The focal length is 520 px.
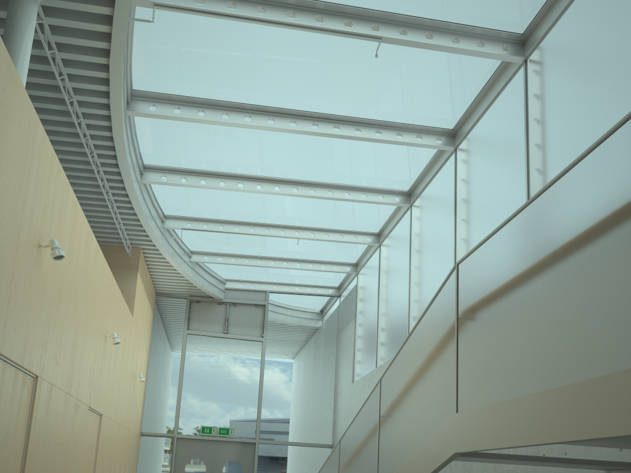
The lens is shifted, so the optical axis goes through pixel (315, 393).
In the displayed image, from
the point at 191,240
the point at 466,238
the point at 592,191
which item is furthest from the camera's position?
the point at 191,240

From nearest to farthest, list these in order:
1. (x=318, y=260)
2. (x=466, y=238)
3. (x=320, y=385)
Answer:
(x=466, y=238)
(x=318, y=260)
(x=320, y=385)

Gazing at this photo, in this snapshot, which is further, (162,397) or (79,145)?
(162,397)

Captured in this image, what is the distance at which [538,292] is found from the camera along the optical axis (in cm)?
254

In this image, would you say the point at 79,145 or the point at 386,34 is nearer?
the point at 386,34

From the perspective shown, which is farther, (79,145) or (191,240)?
(191,240)

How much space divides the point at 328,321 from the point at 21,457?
9929mm

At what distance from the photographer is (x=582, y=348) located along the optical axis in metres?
2.20

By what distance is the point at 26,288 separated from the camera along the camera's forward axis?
448 cm

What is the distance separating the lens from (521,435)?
255cm

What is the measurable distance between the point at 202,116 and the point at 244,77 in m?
0.79

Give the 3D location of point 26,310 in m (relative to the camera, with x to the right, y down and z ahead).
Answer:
(-2.50, -0.72, 4.54)

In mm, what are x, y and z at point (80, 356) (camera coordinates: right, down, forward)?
(-2886, -452, 6426)

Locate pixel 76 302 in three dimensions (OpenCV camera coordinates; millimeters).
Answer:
(-2765, -1055, 6062)

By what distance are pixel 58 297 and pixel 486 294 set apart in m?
4.35

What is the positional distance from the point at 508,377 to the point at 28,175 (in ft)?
13.5

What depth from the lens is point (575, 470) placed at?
4433mm

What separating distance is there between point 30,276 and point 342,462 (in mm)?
3634

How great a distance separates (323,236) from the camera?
10573 millimetres

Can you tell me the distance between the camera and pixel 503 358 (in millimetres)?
2798

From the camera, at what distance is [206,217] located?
394 inches

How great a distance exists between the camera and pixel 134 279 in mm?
10127

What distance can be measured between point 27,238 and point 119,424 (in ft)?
18.3
